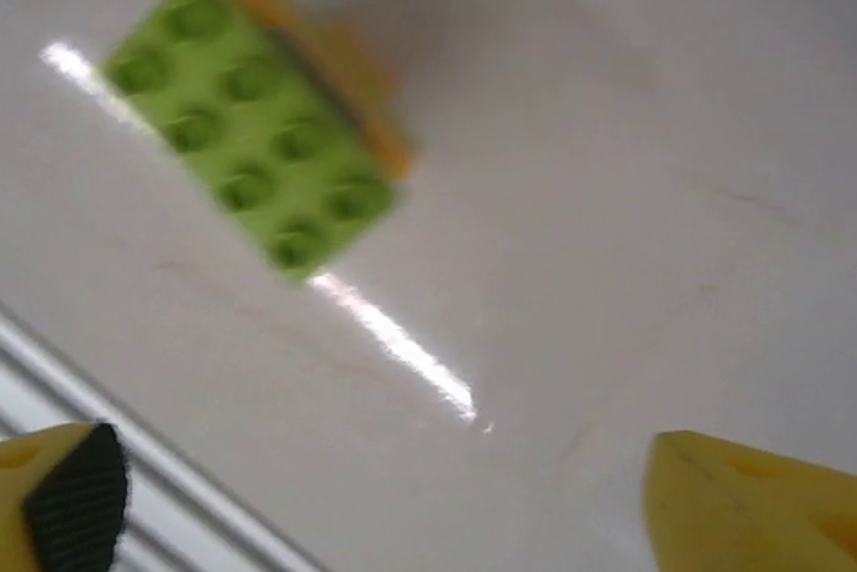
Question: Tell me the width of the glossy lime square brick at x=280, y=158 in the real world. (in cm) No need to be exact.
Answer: 3 cm

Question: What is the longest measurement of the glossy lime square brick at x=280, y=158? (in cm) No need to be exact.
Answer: 6 cm

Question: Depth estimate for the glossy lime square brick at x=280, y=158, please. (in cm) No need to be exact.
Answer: 14 cm

